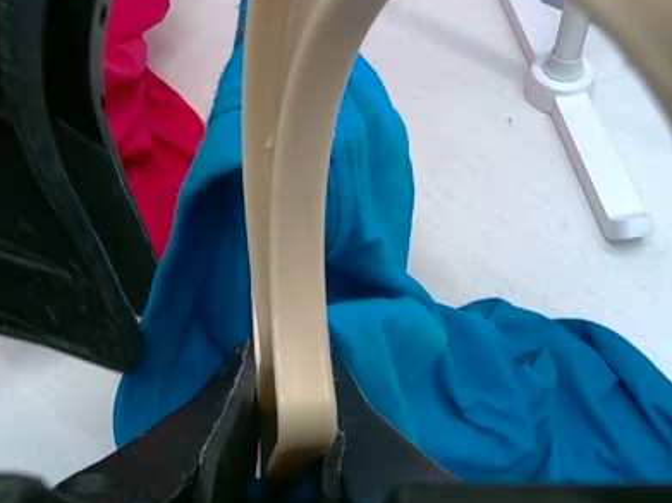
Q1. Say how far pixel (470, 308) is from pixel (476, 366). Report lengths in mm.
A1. 75 millimeters

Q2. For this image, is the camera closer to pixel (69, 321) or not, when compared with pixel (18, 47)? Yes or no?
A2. no

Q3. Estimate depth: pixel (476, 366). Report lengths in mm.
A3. 416 millimeters

